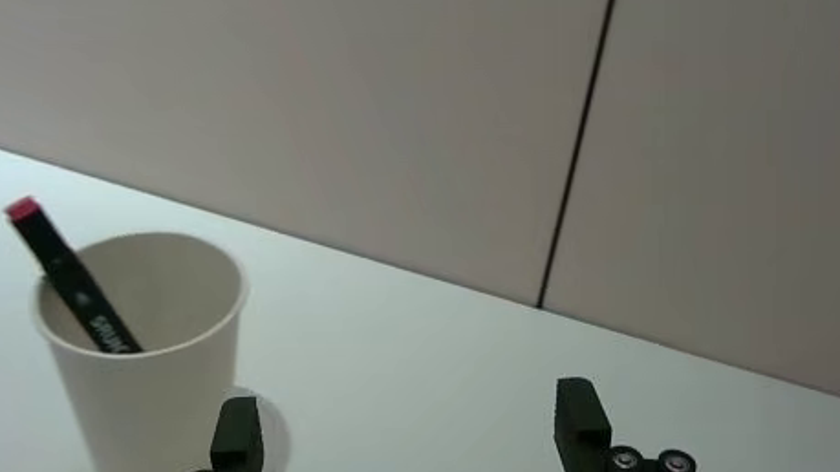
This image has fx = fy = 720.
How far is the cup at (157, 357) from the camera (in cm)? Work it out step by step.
Real size ≈ 7.2 cm
Edges: (68, 392), (237, 326)
Size in the image = √((237 − 68)² + (392 − 326)²) = 181 px
Distance = focal length × real size ÷ size in the image = 720 × 7.2 ÷ 181 = 28.6 cm
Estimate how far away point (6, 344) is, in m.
0.438
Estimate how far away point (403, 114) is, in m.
0.473
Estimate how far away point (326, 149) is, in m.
0.508
